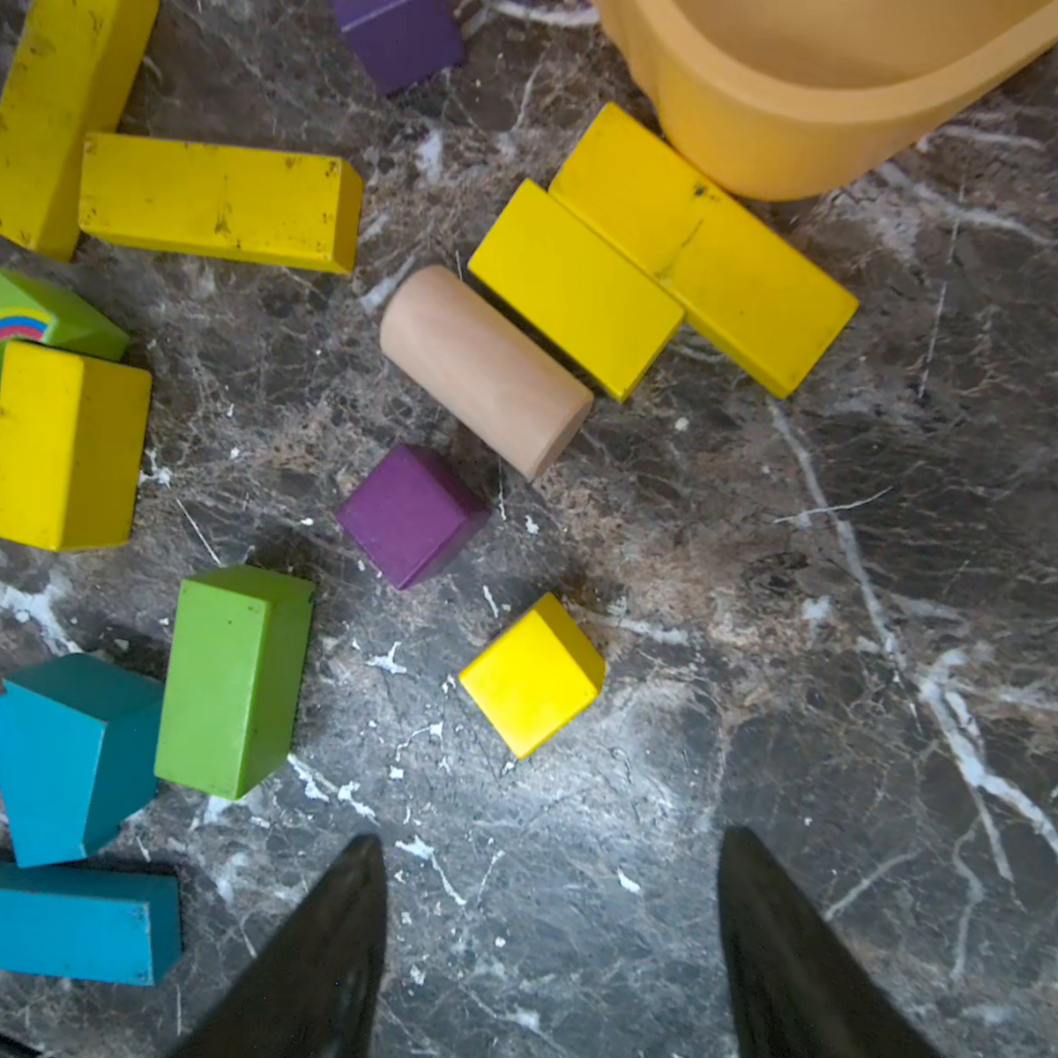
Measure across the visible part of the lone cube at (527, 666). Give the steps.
Real span ≈ 3.0 cm
Opposite edges: (501, 634), (571, 721)
Span in the image = √((571 - 501)² + (721 - 634)²) = 112 px
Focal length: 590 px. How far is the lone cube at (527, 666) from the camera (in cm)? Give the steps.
Depth = focal length × real span / span in the image = 590 × 3.0 / 112 = 15.8 cm
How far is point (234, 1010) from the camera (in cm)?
6.2
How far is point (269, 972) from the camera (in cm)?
6.6
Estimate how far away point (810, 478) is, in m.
0.183
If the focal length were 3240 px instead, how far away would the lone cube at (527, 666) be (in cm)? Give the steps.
Depth = focal length × real span / span in the image = 3240 × 3.0 / 112 = 86.8 cm
